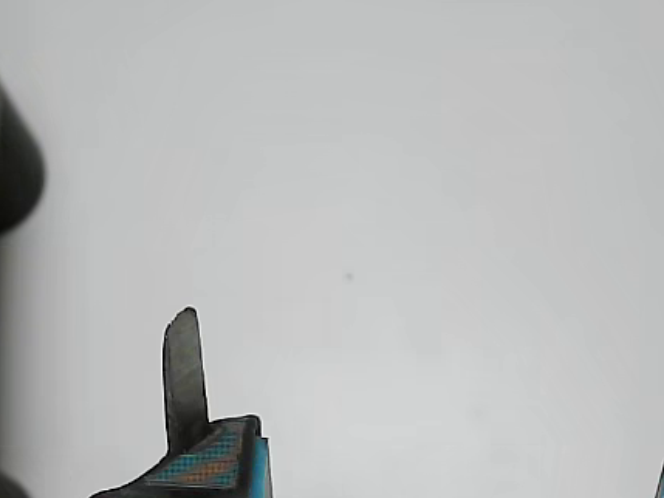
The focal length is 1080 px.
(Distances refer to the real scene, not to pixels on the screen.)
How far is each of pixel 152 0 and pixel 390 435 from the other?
17.1 cm

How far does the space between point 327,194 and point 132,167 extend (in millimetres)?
62

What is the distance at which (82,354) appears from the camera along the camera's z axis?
0.303m

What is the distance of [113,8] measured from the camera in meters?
0.356

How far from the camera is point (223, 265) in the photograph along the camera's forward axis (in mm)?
311

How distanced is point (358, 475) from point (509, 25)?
6.00 inches

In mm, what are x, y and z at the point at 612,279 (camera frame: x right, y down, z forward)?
(80, 9, 297)

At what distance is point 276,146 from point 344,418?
8.8cm

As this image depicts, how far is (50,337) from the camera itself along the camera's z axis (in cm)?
30.7

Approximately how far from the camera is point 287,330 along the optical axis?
300 mm

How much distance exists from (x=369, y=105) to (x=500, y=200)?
0.051 m

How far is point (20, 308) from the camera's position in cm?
31.2

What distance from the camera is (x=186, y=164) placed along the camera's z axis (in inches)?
12.84

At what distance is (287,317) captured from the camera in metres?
0.302

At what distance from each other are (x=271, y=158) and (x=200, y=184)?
0.023 meters

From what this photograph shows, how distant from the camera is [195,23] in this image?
34.9 centimetres

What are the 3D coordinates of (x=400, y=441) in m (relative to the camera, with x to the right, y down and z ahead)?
(0.018, 0.052, 0.284)

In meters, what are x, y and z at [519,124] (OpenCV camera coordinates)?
(0.057, -0.038, 0.320)
